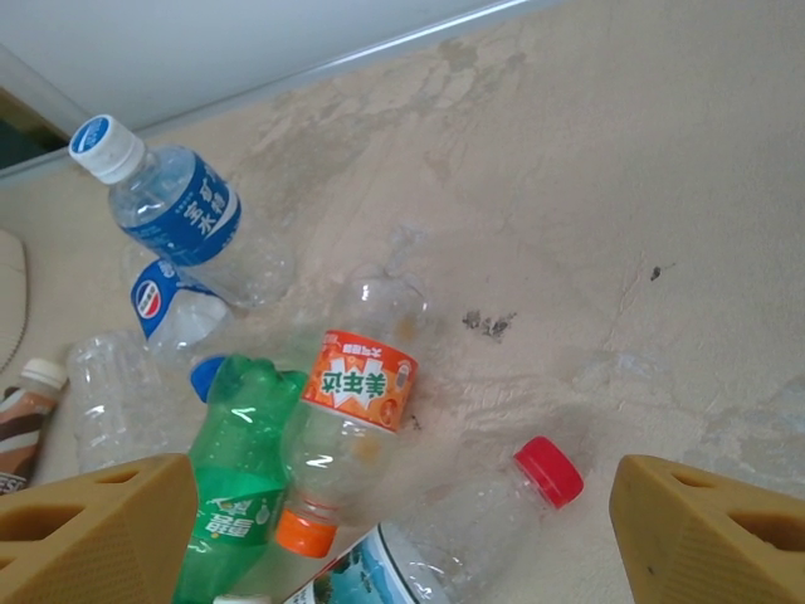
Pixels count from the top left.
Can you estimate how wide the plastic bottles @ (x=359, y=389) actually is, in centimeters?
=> 5.4
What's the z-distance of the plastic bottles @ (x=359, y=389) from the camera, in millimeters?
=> 257
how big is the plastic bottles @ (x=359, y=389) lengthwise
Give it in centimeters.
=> 15.8
